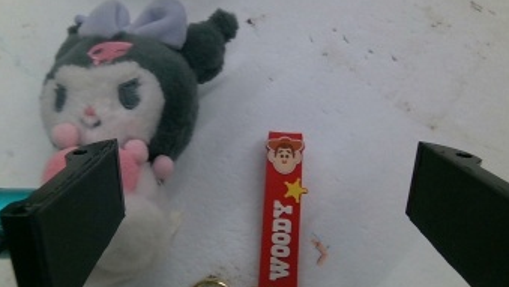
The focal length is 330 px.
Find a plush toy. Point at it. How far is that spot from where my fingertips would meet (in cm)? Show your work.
Where the fingertips would meet: at (262, 156), depth ≈ 11.2 cm
Plush toy: at (132, 66), depth ≈ 12.2 cm
Ahead = object depth - fingertip depth = 12.2 - 11.2 = 1.0 cm
Right of the fingertips ≈ -4.8 cm
Down from the fingertips ≈ -3.3 cm
Distance = √(ahead² + right² + down²) = √(1.0² + (-4.8)² + (-3.3)²) = 5.9 cm
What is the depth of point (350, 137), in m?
0.167
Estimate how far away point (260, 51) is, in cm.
19.0
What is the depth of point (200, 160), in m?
0.161
